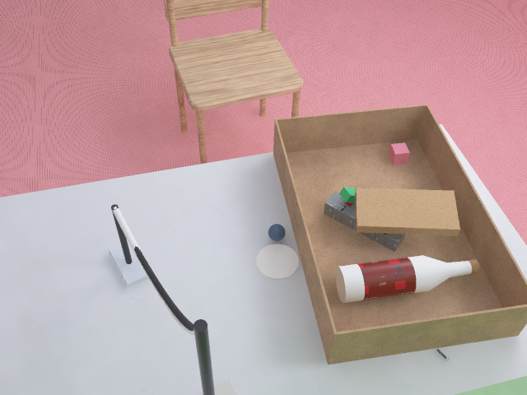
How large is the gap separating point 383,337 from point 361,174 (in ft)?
1.670

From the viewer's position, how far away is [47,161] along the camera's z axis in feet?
8.225

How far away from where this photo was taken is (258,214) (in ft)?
4.526

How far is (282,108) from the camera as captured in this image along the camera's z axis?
278.0 cm

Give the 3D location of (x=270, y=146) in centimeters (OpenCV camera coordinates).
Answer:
(3.2, -22.8, 259.7)

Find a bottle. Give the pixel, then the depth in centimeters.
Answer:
[397,276], 117.9 centimeters

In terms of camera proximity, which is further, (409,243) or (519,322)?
(409,243)

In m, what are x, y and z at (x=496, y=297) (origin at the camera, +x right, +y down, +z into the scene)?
(0.498, 0.214, 1.234)

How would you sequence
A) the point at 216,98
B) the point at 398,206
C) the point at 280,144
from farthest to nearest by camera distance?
the point at 216,98 > the point at 280,144 > the point at 398,206

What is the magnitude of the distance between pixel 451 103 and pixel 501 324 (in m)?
1.905

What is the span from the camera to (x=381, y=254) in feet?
4.276

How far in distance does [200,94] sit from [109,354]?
3.915 feet

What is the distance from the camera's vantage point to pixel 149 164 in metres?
2.506

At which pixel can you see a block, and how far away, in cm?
(398, 153), 146.9 cm

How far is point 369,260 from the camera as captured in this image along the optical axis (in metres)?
1.292

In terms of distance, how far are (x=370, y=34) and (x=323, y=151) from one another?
6.288 feet

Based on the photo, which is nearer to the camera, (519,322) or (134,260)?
(519,322)

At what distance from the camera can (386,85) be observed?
114.83 inches

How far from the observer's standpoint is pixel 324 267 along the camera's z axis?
1.276 m
